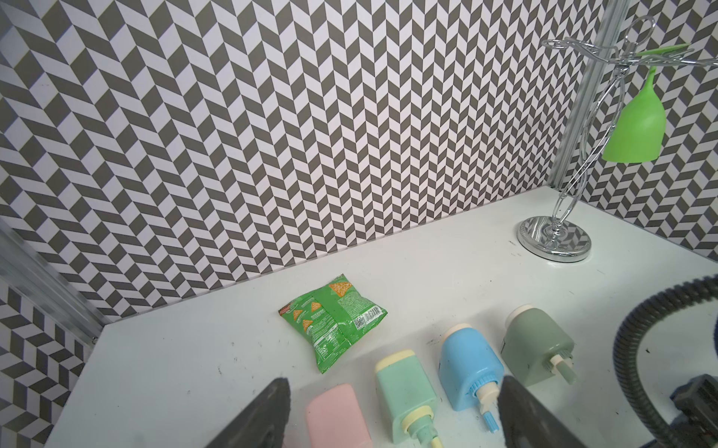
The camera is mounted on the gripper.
If you stretched a string from the spot at pixel column 366, row 18 straight to the spot at pixel column 674, row 350, how long would it be, in millimetres? A rough figure will do. Tell me briefly. About 674 mm apart.
If you stretched a string from the green chip bag seen at column 331, row 323 straight to the spot at pixel column 435, row 245, how long would it be, in millimetres? A rough figure will do. Tell me briefly. About 313 mm apart.
If you stretched a string from the spot at pixel column 199, row 13 straight to the spot at pixel column 167, row 248, how long would it be, in millimetres? A rough figure will do. Tell me briefly. About 351 mm apart.
If you stretched a string from the spot at pixel column 159, row 160 straight to the spot at pixel column 509, row 348, how long would it be, in millimetres? A rough figure will do. Tell me briefly. About 584 mm apart.
I wonder if the green chip bag seen at column 331, row 323 is further away from the camera than the spot at pixel column 167, row 248. Yes or no? No.
depth from camera for the spot at pixel column 674, row 350
(Unit: millimetres) A rough figure will do. Answer in a sentence. It's about 371 mm away.
I'd like the distance from the camera to the spot at pixel column 435, row 245. (Unit: millimetres) A rough figure will do. Tell me briefly. 595 mm.
Tell which is farther away: the spot at pixel column 366, row 18 or the spot at pixel column 509, row 348. Answer in a sentence. The spot at pixel column 366, row 18 is more distant.
